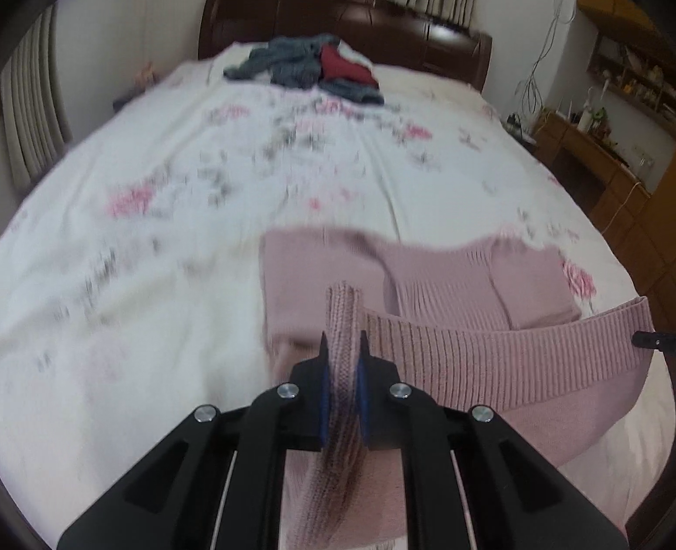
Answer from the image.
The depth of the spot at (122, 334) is 8.1 inches.
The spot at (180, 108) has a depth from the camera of 22.5 inches.
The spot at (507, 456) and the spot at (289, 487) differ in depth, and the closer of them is the spot at (507, 456).
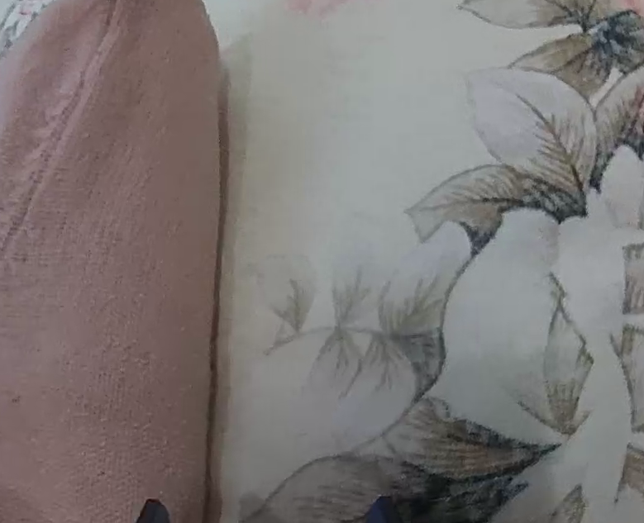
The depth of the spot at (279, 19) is 7.9 inches.
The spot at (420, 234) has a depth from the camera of 5.2 inches.
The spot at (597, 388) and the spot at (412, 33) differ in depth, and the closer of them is the spot at (597, 388).
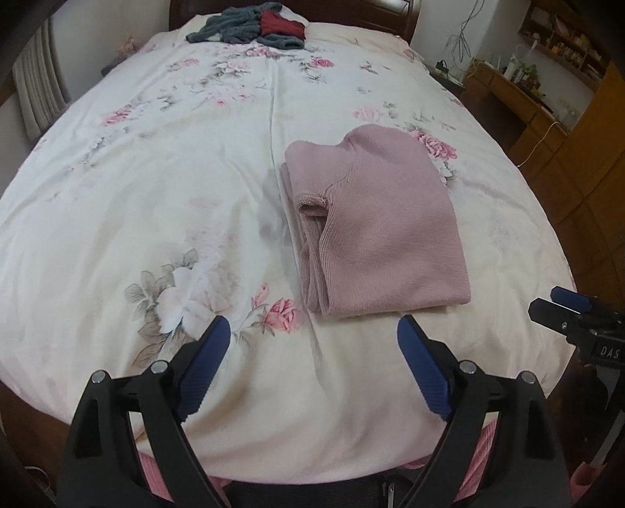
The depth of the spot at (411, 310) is 10.8 inches.
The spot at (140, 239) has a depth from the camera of 9.9 inches.
